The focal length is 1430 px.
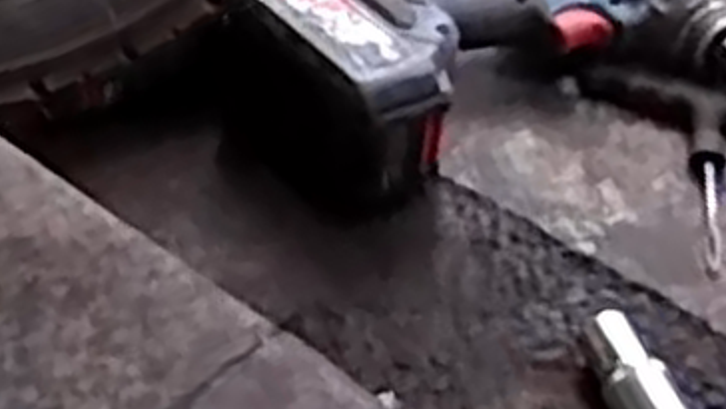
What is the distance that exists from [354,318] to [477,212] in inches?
3.66

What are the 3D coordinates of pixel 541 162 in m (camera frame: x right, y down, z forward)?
(0.085, -0.020, 0.699)

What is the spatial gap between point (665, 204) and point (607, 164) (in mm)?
36

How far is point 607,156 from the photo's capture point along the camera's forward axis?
2.318 feet

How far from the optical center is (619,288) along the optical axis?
637mm

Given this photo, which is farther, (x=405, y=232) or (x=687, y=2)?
(x=687, y=2)

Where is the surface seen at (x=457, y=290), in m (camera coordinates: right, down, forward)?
(0.041, 0.037, 0.629)

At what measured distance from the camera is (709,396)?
59.5 centimetres

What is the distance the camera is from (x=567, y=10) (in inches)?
28.55

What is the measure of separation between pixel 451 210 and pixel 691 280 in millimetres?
109

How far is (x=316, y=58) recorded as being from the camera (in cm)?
63.3

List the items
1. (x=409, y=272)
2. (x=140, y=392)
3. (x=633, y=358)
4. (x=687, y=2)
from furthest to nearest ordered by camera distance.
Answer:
1. (x=687, y=2)
2. (x=409, y=272)
3. (x=633, y=358)
4. (x=140, y=392)

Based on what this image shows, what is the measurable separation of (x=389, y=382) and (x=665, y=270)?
0.143 meters

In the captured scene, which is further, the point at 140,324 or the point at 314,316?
the point at 314,316

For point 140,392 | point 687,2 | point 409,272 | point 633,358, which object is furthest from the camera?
point 687,2

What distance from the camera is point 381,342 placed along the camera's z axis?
60.0 cm

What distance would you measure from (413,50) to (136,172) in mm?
142

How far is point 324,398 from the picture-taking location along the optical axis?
51.6cm

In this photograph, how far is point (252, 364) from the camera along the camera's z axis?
0.519 metres

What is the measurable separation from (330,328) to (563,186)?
14.8 centimetres

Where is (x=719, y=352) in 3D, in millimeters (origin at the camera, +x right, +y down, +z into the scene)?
(146, 61, 614)

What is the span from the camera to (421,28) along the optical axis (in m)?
0.653

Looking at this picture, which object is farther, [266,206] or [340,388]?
[266,206]
